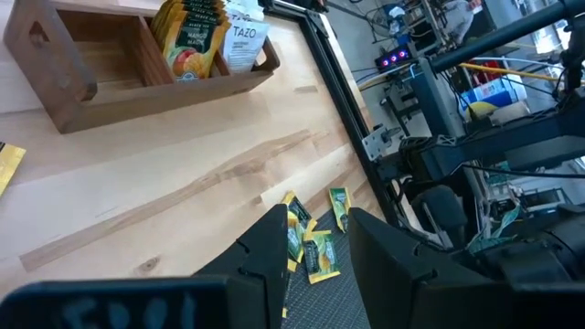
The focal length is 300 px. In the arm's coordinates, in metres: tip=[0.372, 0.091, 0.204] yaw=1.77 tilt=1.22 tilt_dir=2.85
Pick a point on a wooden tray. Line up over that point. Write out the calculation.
Wooden tray: pixel (76, 69)
Going straight down, the gripper lands at: (94, 292)
Gap right in the picture: about -0.081 m
Gap up in the picture: about 0.111 m
Picture right, in the arm's axes = (cos(yaw), sin(yaw)) = (cos(1.77), sin(1.77)) = (-0.198, 0.980)
Picture up, in the arm's axes = (-sin(yaw), cos(yaw)) = (-0.980, -0.198)
Move = gap right * picture right + gap up * picture up = -0.081 * (-0.198, 0.980) + 0.111 * (-0.980, -0.198) = (-0.093, -0.101) m
Goal = tip + move = (0.372, 0.091) + (-0.093, -0.101) = (0.279, -0.010) m
Distance to move = sqrt((-0.093)^2 + (-0.101)^2) = 0.137 m
Already lined up (within 0.02 m)? 0.137 >= 0.02, so no
